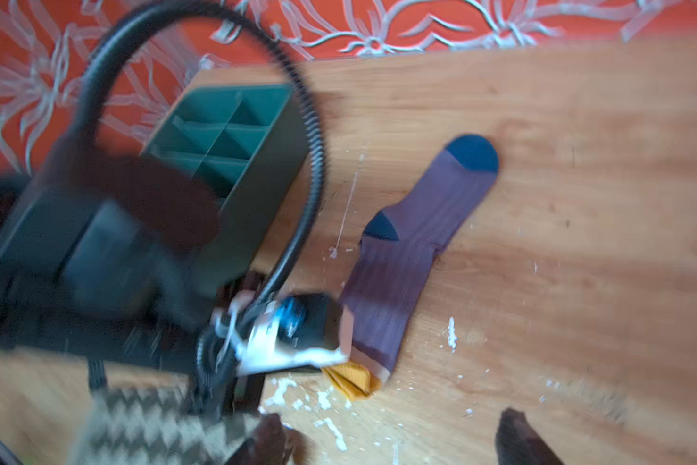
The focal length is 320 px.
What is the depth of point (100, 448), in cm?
36.7
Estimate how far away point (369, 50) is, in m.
0.598
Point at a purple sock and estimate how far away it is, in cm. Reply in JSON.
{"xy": [405, 266], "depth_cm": 35.5}
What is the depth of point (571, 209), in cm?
33.5
